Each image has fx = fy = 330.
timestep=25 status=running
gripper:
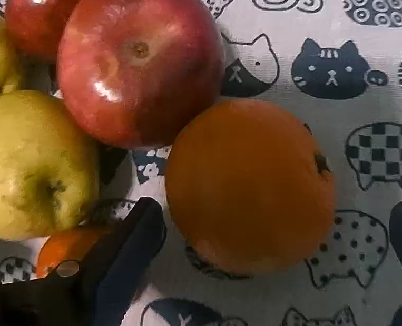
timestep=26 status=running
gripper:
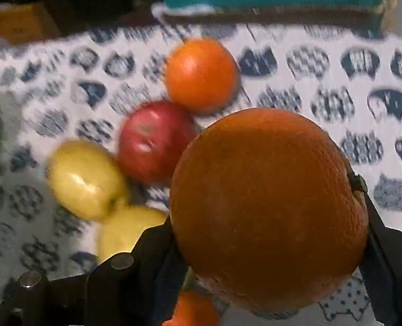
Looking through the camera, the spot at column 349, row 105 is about 27.6 centimetres away.
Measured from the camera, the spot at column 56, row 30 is 84.7 centimetres away.
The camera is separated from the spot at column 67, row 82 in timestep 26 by 33.6 centimetres.
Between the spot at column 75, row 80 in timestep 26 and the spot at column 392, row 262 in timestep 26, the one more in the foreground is the spot at column 392, row 262 in timestep 26.
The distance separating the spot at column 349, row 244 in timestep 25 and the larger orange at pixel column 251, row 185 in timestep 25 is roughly 6.9 centimetres.
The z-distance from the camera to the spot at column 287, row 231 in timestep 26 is 7.4 centimetres.
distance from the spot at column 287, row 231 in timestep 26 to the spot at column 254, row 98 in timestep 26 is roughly 24.3 centimetres
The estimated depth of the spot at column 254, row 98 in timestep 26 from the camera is 30.2 centimetres.
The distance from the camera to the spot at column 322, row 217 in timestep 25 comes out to 9.7 centimetres.
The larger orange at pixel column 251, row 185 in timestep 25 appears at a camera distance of 9.3 centimetres.
